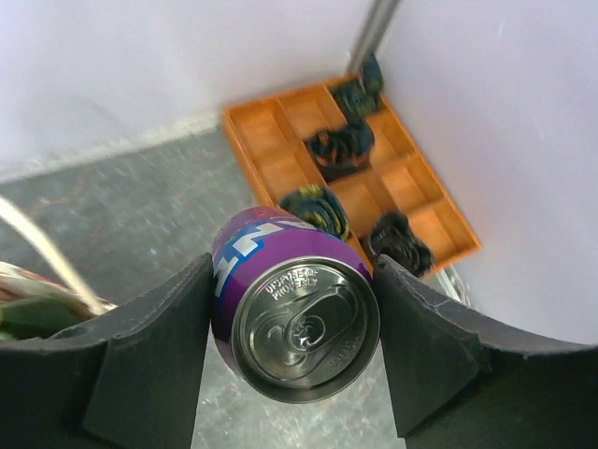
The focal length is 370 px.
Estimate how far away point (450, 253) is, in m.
0.553
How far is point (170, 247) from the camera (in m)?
0.493
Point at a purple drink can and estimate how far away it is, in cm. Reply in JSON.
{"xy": [295, 320], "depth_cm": 12.1}
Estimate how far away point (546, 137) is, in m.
0.395
